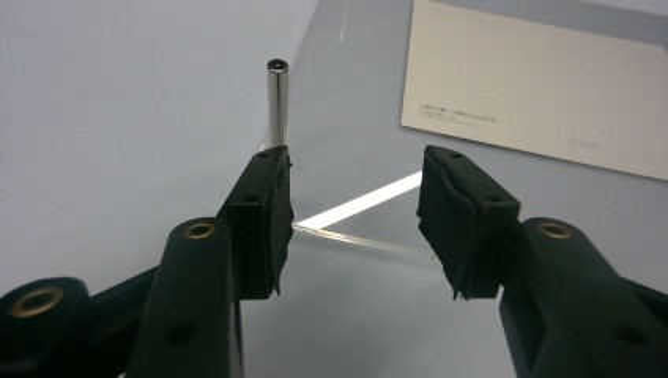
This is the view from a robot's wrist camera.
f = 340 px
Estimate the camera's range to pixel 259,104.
about 220 millimetres
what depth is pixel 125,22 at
about 244 millimetres
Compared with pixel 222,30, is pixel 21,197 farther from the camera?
no
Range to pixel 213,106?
about 215 millimetres
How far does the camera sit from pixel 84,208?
about 173 millimetres
